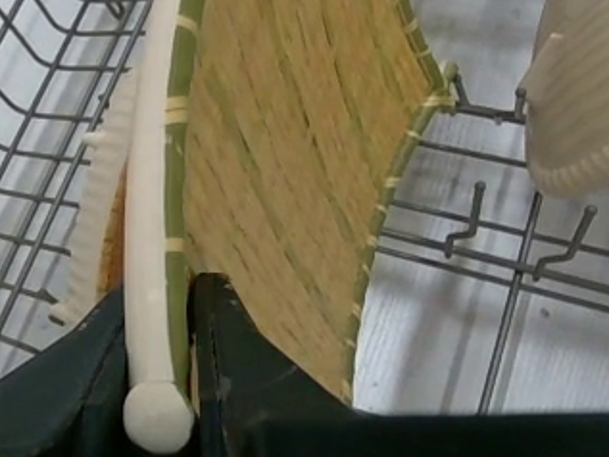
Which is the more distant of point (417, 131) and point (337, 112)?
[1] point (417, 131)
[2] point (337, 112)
[1]
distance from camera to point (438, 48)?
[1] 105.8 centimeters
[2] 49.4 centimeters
[2]
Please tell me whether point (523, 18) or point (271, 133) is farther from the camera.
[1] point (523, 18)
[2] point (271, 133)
[1]
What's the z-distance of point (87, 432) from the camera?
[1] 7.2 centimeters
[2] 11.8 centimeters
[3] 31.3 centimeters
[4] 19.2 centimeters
[1]
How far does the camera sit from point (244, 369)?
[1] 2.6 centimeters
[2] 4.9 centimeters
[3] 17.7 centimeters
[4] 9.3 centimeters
[4]
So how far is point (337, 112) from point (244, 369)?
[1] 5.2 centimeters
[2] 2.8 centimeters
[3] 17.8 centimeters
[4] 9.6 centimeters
[3]
